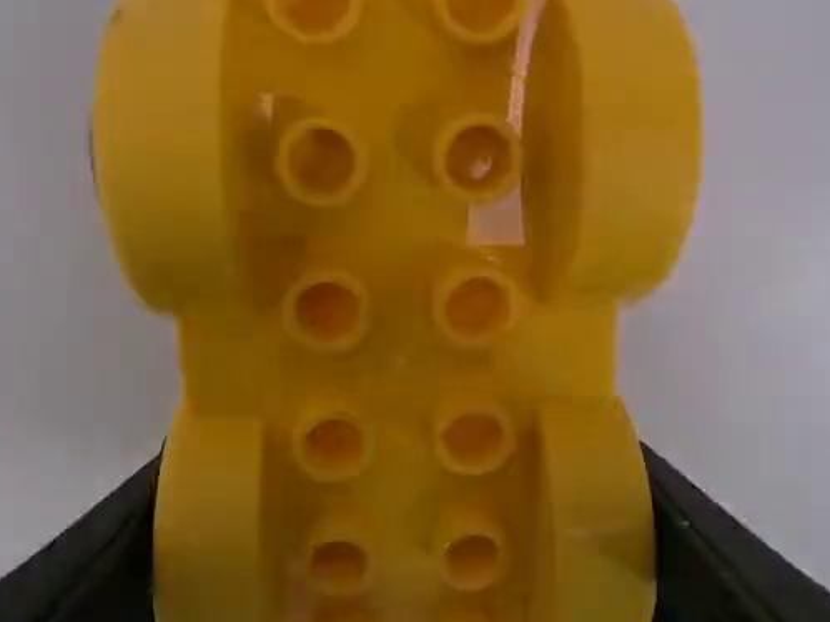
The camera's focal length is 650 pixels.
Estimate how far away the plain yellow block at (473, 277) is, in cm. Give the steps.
Real span ~ 5.6 cm
Endpoints: (127, 277), (662, 277)
Span in pixels = 662 - 127 = 535 px
Depth = focal length * real span / span in pixels = 650 * 5.6 / 535 = 6.8 cm
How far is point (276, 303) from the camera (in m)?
0.074
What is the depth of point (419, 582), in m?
0.082
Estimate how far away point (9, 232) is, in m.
0.111
